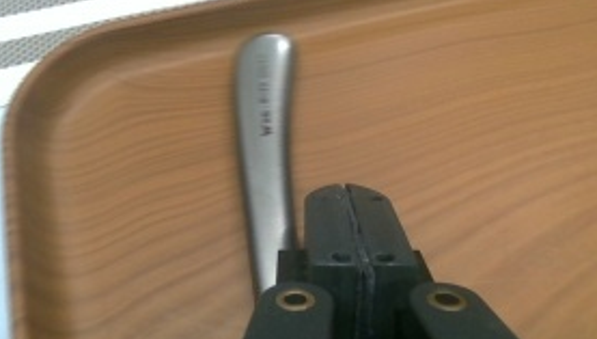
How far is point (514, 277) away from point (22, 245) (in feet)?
0.373

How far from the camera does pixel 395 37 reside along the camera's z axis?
0.495 feet

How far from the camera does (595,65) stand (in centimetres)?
14.9

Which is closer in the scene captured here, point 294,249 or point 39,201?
point 294,249

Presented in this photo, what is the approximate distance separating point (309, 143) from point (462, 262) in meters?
0.050

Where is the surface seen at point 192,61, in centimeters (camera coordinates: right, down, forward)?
(-3.2, -3.2, 14.2)

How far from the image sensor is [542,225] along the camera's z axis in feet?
0.391

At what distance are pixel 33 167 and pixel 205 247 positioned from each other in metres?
0.048

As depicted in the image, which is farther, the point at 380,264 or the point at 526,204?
the point at 526,204

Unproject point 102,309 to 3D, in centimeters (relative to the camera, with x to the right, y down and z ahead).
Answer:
(-4.4, 3.2, 10.4)

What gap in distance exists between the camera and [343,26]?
0.152m

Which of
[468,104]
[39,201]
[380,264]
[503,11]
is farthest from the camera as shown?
[503,11]

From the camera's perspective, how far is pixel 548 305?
0.355 ft

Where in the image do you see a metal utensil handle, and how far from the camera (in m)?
(266, 124), 0.125 m

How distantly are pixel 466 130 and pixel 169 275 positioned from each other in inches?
3.52

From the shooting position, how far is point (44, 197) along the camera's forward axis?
4.49 inches

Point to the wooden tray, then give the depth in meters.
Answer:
(537, 156), 0.130 meters

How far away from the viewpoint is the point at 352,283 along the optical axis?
74 millimetres

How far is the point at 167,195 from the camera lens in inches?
4.70
